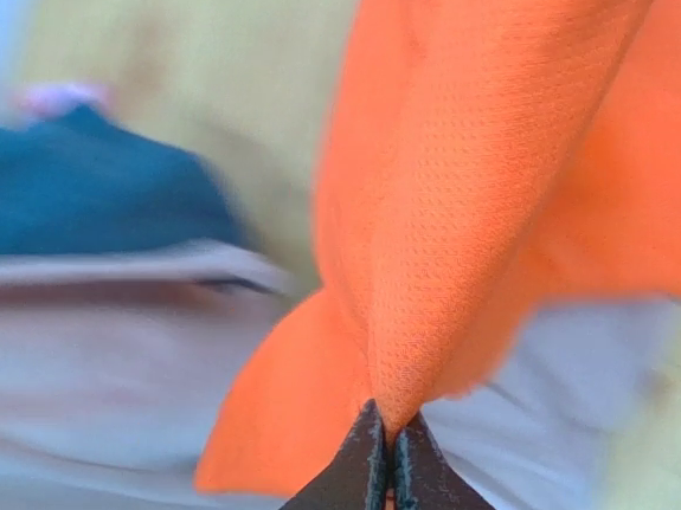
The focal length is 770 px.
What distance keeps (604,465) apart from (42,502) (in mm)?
291

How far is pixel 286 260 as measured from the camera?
1.804 feet

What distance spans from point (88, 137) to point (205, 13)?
237mm

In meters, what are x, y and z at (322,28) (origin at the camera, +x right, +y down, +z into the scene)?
(-0.011, -0.155, 0.551)

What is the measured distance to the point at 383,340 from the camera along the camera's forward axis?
0.13 metres

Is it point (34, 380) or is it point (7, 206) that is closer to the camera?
point (34, 380)

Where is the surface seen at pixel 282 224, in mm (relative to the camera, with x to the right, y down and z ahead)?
(-40, -20, 554)

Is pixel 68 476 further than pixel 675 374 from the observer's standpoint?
No

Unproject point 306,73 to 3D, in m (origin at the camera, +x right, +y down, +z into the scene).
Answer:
(-0.023, -0.125, 0.555)

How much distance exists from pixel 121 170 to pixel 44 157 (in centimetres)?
3.8

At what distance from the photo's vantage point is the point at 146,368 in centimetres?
29.8

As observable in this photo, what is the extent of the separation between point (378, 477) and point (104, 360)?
20.3 centimetres

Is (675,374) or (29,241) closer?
(29,241)

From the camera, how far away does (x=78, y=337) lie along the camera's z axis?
281 mm

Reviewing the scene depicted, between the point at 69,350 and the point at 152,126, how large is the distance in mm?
370

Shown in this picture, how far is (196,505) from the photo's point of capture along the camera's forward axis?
0.34 m

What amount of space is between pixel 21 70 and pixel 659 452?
0.59 m

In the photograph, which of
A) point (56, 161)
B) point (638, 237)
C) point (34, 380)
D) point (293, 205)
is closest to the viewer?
point (34, 380)

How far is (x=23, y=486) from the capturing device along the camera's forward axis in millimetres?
275

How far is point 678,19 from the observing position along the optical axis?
0.40 metres

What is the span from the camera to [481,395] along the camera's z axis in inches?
17.43

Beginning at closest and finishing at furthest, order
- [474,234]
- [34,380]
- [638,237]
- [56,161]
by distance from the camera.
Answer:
1. [474,234]
2. [34,380]
3. [56,161]
4. [638,237]

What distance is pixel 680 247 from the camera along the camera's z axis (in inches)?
15.76
